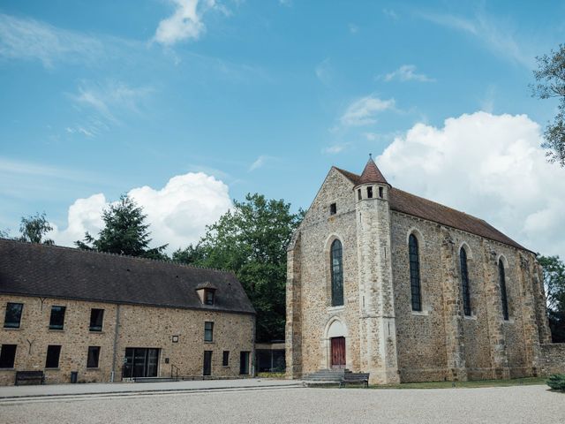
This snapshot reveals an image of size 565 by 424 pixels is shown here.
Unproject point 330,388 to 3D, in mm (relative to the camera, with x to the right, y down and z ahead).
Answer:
(2205, 8073, 21719)

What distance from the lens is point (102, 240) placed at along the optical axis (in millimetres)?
43750

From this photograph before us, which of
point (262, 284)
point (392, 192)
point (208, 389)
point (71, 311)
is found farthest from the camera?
point (262, 284)

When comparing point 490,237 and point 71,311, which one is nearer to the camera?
point 71,311

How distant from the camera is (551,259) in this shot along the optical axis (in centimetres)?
4953

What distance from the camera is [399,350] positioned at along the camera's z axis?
25328mm

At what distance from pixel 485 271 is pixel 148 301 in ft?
73.6

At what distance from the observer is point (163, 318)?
29.0 m

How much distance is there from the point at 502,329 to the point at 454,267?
19.8ft

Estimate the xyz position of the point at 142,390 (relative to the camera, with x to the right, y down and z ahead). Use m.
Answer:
(-5.49, 7.02, 18.59)

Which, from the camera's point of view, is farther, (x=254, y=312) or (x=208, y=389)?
(x=254, y=312)

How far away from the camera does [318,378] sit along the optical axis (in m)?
24.0

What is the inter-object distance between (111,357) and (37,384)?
406 cm

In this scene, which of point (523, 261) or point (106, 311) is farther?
point (523, 261)

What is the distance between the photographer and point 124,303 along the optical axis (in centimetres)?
2750

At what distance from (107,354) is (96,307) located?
105 inches

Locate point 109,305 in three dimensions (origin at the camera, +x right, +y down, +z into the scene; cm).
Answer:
(-987, 533, 2709)

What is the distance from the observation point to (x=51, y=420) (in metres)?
10.6

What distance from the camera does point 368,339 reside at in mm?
24609

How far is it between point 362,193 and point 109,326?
16.3 m

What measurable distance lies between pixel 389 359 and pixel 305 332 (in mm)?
6933

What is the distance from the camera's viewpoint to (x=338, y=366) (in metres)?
27.0

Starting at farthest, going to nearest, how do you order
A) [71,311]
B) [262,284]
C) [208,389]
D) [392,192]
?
[262,284], [392,192], [71,311], [208,389]
